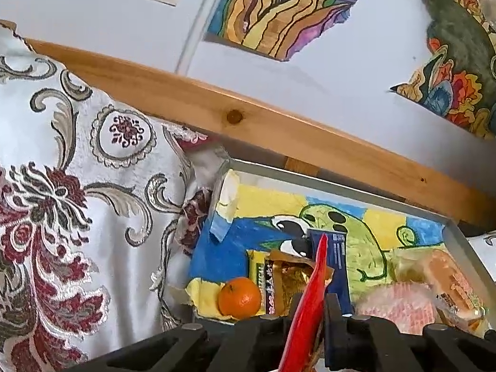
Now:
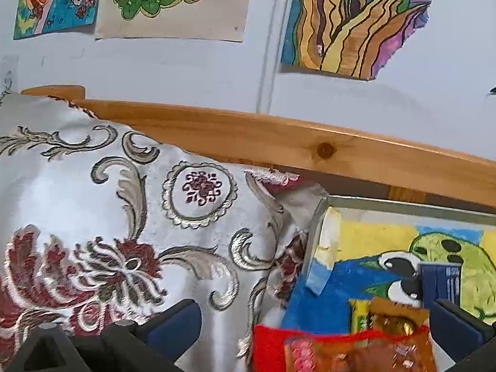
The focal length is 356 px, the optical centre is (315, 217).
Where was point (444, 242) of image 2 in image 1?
[331, 214]
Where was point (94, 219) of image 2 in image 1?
[29, 145]
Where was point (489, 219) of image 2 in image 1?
[373, 198]
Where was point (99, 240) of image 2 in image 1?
[32, 165]
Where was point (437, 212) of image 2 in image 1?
[327, 186]
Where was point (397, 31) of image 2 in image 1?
[318, 22]
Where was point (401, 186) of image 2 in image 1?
[297, 159]
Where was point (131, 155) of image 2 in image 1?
[68, 91]
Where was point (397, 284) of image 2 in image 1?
[288, 243]
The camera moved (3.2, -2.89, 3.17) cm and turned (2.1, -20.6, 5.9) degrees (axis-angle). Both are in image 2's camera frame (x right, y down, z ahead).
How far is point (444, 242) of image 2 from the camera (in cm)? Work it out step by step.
Same point in image 1: (331, 214)
Lens distortion: too large to triangulate
Depth by eye ≈ 40.0 cm
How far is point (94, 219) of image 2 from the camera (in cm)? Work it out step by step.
Same point in image 1: (29, 145)
Lens distortion: too large to triangulate
Depth by eye ≈ 23.0 cm
